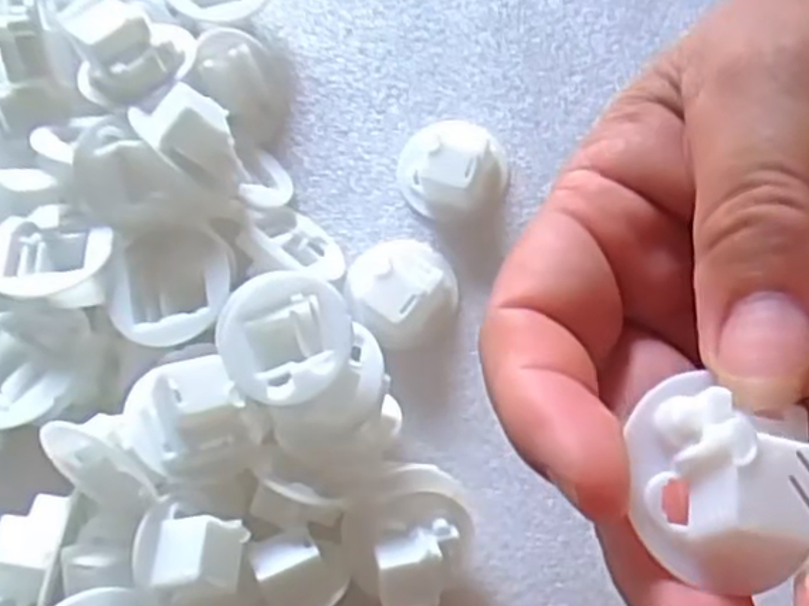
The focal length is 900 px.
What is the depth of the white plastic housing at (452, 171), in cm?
27.4
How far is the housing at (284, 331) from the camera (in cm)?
22.9
